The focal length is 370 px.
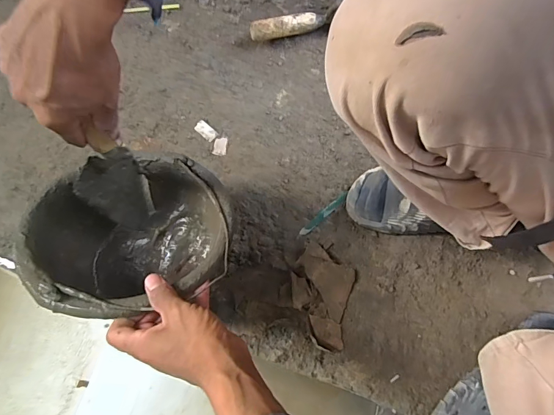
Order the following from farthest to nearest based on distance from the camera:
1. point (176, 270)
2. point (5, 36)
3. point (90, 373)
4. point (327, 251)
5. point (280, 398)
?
point (280, 398) > point (90, 373) > point (327, 251) > point (176, 270) > point (5, 36)

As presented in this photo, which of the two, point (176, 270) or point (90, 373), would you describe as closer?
point (176, 270)

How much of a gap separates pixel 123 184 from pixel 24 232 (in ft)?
0.430

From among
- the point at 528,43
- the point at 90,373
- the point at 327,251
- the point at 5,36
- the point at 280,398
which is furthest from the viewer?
the point at 280,398

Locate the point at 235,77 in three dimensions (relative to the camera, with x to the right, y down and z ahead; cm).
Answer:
(-7.8, -24.5, 69.1)

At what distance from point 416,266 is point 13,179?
74.4cm

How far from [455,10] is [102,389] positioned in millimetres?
753

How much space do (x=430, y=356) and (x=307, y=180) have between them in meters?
0.344

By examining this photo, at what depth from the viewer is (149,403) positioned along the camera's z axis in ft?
2.159

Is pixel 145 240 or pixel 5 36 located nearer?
pixel 5 36

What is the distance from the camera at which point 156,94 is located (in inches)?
27.54

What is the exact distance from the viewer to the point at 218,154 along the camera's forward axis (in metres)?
0.658

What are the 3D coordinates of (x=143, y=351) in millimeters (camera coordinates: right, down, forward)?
(-125, 136, 345)

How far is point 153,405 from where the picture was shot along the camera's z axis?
658 mm

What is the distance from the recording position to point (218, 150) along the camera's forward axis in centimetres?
66.1

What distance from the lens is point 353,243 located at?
0.616 meters

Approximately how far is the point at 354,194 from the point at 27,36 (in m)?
0.466

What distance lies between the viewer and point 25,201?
0.674 metres

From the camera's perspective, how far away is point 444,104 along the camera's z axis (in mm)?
198

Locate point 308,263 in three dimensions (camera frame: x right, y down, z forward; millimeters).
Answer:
(49, 88, 579)

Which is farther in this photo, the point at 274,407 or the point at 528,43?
the point at 274,407

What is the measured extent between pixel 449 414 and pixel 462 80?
1.674ft

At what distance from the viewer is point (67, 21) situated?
0.251 meters
